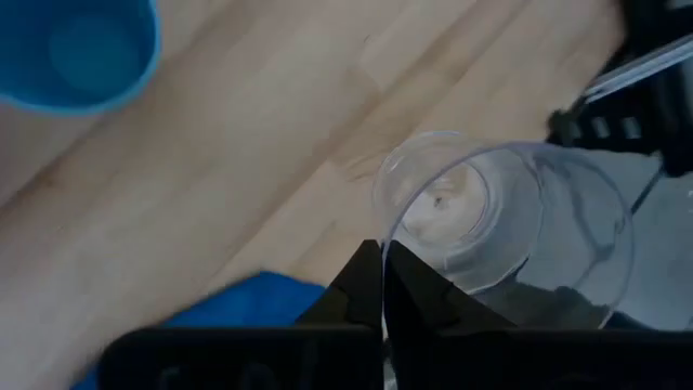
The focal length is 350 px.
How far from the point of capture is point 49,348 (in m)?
0.253

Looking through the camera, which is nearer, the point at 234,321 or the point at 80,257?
the point at 80,257

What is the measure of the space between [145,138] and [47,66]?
67 mm

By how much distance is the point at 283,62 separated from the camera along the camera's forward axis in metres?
0.289

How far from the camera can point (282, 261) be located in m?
0.324

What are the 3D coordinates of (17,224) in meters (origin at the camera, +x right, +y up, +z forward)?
(-0.220, -0.018, 0.231)

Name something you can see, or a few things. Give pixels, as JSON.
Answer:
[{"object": "small clear cup", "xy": [509, 226]}]

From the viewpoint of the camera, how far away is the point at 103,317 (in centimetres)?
26.5

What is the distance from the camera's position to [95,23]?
228 mm

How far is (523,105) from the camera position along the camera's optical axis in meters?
0.434

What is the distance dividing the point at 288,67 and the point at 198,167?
11.0 cm

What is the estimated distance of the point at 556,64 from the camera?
0.448 metres

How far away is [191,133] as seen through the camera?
26.8 cm

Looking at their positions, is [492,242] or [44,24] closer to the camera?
[492,242]

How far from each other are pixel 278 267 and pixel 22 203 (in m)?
0.188

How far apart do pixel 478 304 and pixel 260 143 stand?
257 mm

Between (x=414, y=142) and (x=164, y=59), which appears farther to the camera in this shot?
(x=414, y=142)

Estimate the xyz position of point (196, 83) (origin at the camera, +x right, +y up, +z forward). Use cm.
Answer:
(-11.5, 8.6, 26.3)
